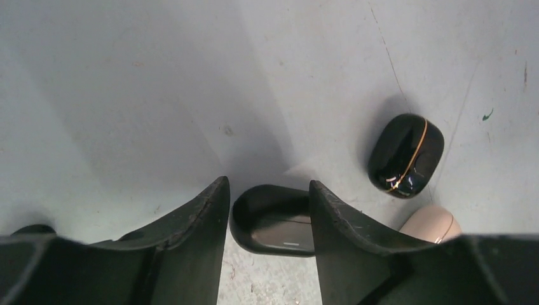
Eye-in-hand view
**Question:** For alignment with the glossy plain black case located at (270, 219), what lateral step should the arm take? Reply in plain English.
**Answer:** Should be 0.2 centimetres right.

